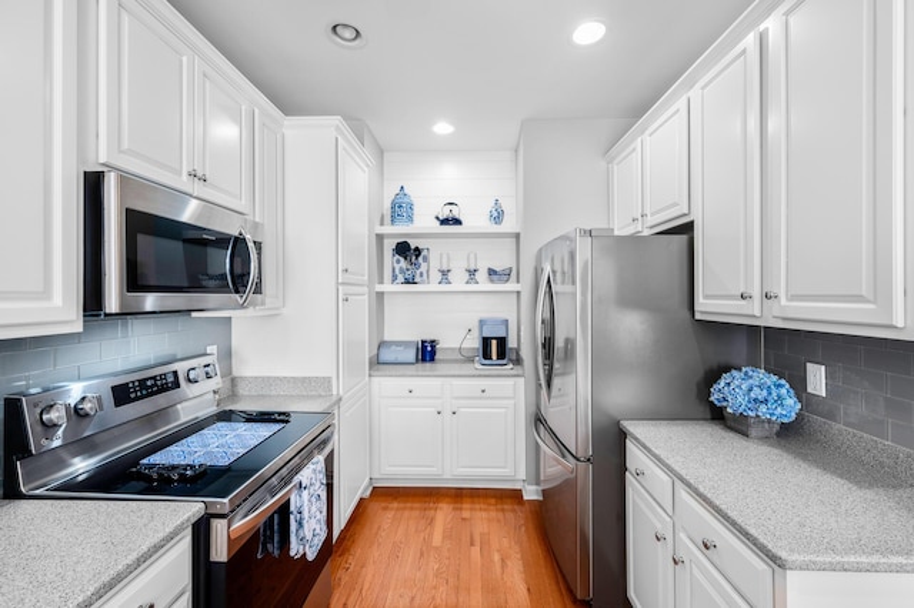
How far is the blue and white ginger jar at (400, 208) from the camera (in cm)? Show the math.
Edges: (402, 185), (402, 226)
Physical span ≈ 33.1 cm
Apparent span = 226 − 185 = 41 px
Focal length ≈ 440 px
Distance from the camera = focal length × physical span ÷ apparent span = 440 × 33.1 ÷ 41 = 355.2 cm
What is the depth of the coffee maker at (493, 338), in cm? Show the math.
Edges: (493, 317), (493, 365)
Physical span ≈ 37.2 cm
Apparent span = 365 − 317 = 48 px
Distance from the camera = focal length × physical span ÷ apparent span = 440 × 37.2 ÷ 48 = 341.0 cm
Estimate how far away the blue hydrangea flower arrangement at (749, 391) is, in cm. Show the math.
Edges: (710, 388), (801, 405)
Physical span ≈ 34.7 cm
Apparent span = √((801 − 710)² + (405 − 388)²) = 93 px
Distance from the camera = focal length × physical span ÷ apparent span = 440 × 34.7 ÷ 93 = 164.2 cm
